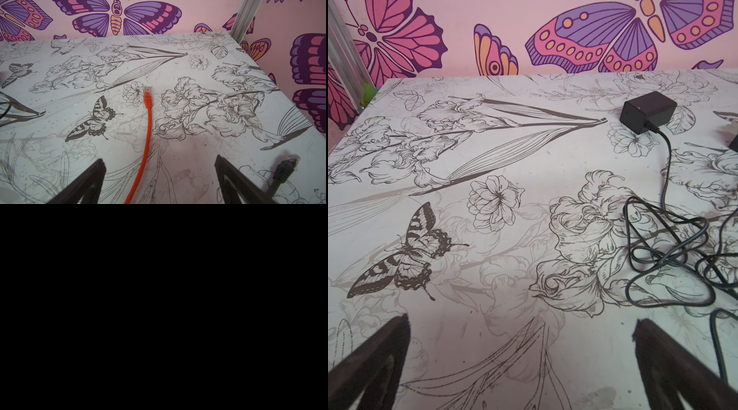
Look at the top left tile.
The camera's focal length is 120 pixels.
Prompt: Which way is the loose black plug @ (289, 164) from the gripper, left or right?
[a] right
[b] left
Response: a

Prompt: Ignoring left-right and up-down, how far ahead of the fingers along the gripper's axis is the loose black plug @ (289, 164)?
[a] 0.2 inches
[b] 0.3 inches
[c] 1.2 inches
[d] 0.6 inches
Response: c

